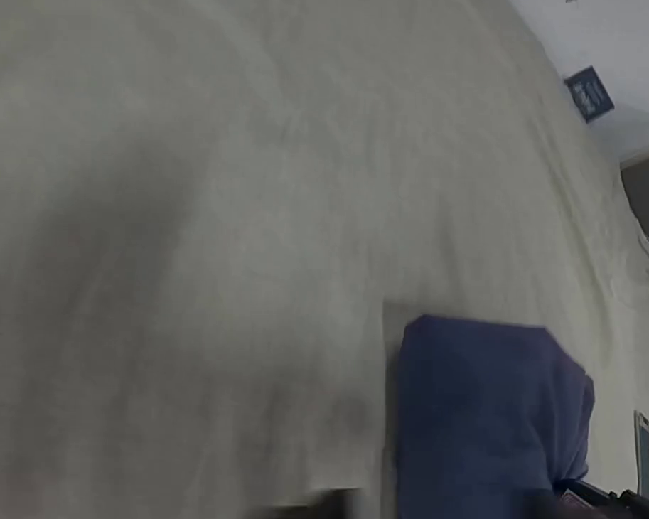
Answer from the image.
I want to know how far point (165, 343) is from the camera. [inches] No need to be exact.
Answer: 5 in.
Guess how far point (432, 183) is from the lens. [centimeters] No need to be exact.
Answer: 26 cm.
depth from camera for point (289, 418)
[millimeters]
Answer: 137 mm.
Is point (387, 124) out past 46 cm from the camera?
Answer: No.
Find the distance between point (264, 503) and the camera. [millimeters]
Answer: 118 mm.
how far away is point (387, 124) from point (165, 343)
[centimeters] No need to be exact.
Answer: 19 cm.
